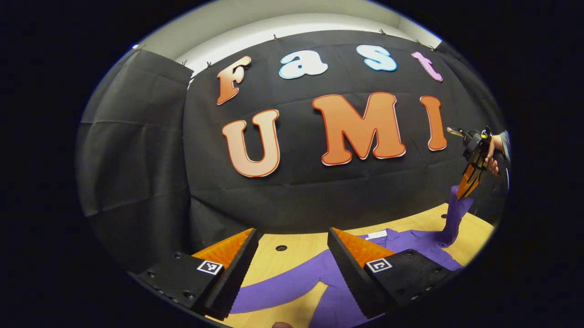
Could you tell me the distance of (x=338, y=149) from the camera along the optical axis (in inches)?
22.12

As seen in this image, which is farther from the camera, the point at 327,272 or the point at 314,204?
the point at 314,204

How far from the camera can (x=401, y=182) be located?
50.7cm

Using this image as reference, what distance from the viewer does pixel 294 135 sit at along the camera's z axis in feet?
1.993

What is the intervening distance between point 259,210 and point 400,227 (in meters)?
0.739

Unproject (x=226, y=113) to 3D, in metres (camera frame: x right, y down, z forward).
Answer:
(-0.358, -0.338, 0.699)

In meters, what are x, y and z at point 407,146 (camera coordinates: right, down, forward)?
(0.491, -0.103, 0.468)

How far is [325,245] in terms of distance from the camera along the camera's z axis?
56.5cm

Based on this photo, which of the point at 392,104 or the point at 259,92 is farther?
the point at 259,92

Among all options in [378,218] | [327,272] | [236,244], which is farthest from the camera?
[378,218]

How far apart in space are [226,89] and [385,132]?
34.16 inches

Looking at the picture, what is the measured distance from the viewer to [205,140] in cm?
75.5

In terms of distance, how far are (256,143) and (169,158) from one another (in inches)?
21.88

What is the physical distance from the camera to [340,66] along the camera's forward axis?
19.86 inches

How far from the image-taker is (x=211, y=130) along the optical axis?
744 mm

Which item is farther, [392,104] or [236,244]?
[392,104]

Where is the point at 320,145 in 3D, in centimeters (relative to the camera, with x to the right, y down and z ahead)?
(11.9, -10.2, 58.3)

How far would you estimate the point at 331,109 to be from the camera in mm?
536

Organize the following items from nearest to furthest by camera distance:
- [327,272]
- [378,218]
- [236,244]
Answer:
1. [236,244]
2. [327,272]
3. [378,218]

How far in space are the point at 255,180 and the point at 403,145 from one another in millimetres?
710

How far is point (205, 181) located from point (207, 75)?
860 millimetres

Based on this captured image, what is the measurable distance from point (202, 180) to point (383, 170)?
970mm

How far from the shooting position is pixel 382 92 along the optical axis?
0.456 m
